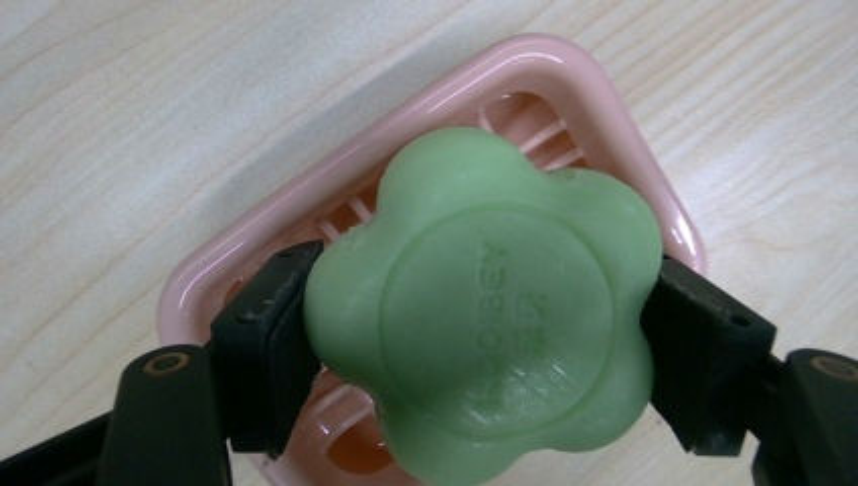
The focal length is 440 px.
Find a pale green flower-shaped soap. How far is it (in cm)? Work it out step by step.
Pixel: (478, 294)
Edge pixels: (306, 294), (637, 320)
Span in pixels = √((637 - 306)² + (320 - 294)²) = 332 px
Actual span ≈ 5.8 cm
Distance from the camera = focal length · actual span / span in pixels = 440 · 5.8 / 332 = 7.7 cm
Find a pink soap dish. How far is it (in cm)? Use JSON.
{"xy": [531, 92], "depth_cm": 11.3}
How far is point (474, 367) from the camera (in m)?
0.07
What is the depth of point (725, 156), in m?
0.14
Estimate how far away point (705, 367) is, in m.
0.07
